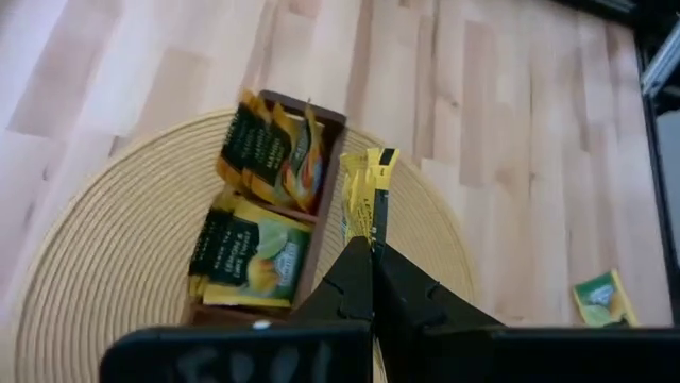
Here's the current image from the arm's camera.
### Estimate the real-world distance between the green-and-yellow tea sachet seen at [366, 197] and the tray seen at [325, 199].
about 15.8 cm

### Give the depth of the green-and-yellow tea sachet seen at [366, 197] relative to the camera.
about 11.6 cm

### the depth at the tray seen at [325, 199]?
about 27.2 cm

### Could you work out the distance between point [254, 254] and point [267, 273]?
about 1.8 cm

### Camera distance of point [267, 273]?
about 23.7 cm

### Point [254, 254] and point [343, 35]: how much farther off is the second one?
about 13.7 cm

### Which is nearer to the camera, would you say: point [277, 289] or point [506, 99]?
point [277, 289]

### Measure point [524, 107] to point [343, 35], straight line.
about 22.8 cm

